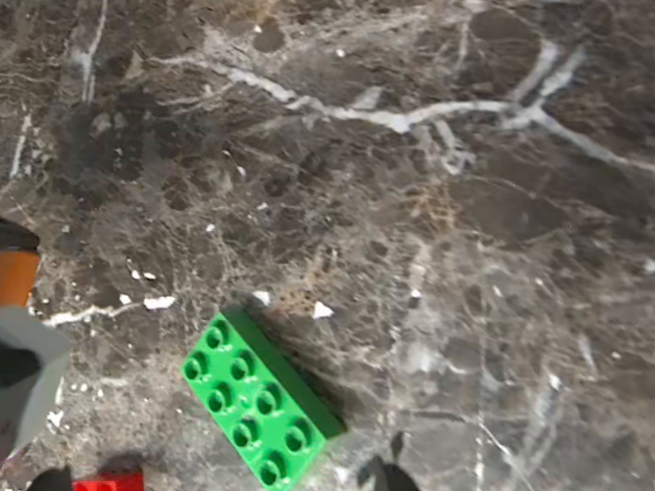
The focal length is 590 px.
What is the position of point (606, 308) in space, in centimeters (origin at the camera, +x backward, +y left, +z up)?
(-21.6, -8.6, -1.7)

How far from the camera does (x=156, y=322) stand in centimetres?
28.7

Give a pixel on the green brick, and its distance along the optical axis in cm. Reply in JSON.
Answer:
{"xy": [260, 402], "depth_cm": 23.8}

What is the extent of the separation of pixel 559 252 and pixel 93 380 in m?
0.222

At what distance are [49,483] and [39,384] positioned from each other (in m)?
0.079

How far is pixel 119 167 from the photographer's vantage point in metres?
0.305

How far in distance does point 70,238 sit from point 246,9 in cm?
15.4

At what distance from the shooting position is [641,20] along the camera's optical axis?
0.216 meters

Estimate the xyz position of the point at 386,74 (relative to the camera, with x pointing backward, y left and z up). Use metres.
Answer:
(-0.249, -0.023, 0.067)

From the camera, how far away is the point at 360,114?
0.253 m

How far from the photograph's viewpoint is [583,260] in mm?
219

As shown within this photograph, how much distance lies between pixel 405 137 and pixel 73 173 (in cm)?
19.1

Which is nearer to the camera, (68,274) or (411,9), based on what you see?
(411,9)

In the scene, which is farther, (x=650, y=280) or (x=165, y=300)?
(x=165, y=300)

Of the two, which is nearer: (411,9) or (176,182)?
(411,9)

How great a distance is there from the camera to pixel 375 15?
25.3cm

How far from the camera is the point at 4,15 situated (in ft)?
1.181

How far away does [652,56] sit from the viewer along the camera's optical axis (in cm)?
21.5
